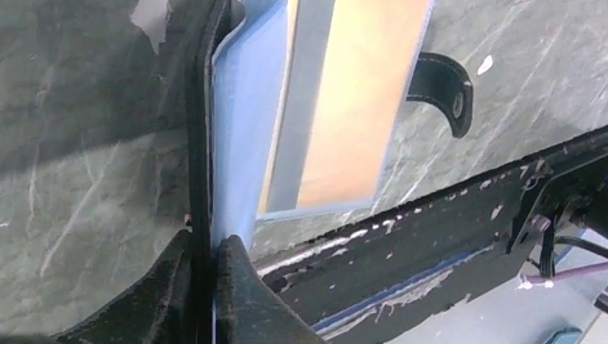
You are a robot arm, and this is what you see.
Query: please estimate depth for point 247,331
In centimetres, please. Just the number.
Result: 8.2
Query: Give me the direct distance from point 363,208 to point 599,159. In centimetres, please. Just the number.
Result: 23.7
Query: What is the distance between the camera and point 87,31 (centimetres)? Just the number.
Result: 14.0
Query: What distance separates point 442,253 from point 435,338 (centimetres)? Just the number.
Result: 10.7
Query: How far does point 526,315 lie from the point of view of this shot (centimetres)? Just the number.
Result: 57.4
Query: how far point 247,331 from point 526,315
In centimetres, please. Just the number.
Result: 55.3
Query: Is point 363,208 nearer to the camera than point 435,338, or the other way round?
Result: point 363,208
